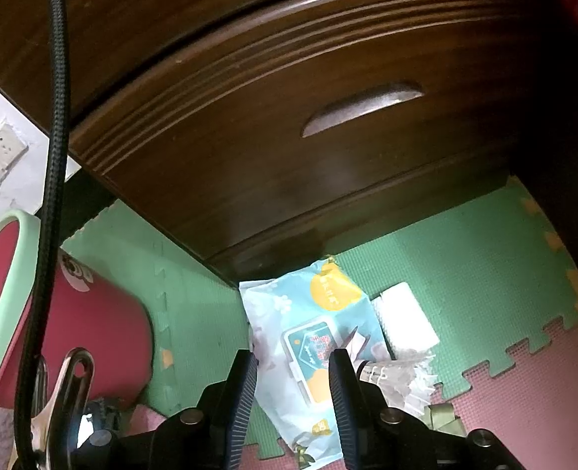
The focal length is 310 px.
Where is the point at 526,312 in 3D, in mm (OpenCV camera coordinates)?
(278, 79, 267)

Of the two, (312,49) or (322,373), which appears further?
(322,373)

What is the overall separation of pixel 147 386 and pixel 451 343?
0.413m

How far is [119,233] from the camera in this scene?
0.561m

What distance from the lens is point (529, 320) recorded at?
0.262 metres

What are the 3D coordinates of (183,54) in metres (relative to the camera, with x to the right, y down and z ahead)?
(-0.058, -0.104, 0.144)

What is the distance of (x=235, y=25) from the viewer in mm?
139

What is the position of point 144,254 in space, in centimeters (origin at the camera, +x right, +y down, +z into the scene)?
(-25.8, 2.9, 50.2)

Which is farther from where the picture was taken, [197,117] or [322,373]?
[322,373]

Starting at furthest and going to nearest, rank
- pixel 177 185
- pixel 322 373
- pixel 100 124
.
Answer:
pixel 322 373
pixel 177 185
pixel 100 124

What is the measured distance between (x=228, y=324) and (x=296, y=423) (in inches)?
6.40

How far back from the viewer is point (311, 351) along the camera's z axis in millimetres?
305

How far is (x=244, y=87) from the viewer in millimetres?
173

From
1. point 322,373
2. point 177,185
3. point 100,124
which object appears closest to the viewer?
point 100,124

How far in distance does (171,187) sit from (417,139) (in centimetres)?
21.0

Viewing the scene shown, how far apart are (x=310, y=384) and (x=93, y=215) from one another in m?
0.651

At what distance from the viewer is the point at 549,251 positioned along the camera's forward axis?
287mm

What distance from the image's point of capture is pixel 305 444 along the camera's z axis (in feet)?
0.798

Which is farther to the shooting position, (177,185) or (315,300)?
(315,300)

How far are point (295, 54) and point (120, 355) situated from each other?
1.193ft

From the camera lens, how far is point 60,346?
0.231 meters

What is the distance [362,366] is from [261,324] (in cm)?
11.8

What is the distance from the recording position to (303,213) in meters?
0.291
